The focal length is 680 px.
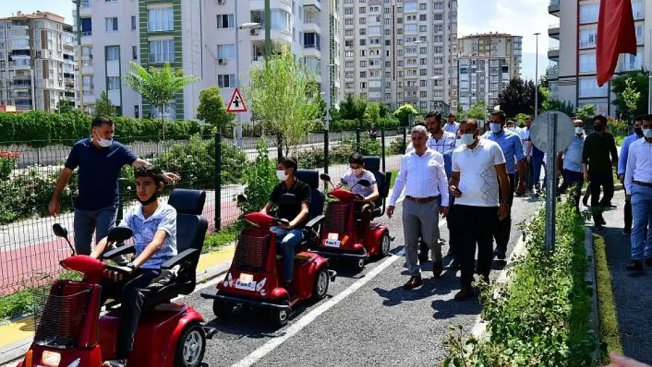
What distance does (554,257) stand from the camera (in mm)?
6977

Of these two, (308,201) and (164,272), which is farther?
(308,201)

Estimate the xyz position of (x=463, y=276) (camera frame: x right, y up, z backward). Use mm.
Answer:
(1526, -1033, -7605)

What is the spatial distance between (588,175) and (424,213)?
5604mm

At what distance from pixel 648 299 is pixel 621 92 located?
60.0 meters

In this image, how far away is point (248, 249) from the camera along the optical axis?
676 cm

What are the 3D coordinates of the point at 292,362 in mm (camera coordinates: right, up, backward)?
(-280, -1483, -5676)

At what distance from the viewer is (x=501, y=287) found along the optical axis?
5977mm

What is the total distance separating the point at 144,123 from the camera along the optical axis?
40.2 m

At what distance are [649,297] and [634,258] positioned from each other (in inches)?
54.0

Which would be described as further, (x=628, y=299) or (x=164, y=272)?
(x=628, y=299)

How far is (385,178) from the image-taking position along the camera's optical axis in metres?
10.8

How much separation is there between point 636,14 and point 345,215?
7532cm

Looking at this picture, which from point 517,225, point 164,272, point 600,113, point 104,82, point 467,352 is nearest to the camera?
point 467,352

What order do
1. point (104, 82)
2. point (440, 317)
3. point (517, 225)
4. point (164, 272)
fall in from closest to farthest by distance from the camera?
point (164, 272), point (440, 317), point (517, 225), point (104, 82)

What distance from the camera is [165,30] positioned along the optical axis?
5791 centimetres

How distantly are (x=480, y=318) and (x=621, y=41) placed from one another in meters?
3.77

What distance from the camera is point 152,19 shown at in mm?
58312

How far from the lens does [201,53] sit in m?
60.5

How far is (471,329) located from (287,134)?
49.6 ft

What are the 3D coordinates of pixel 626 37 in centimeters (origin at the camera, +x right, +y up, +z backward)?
(343, 167, -781)

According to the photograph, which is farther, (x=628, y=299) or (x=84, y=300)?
(x=628, y=299)

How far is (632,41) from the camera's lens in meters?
7.84
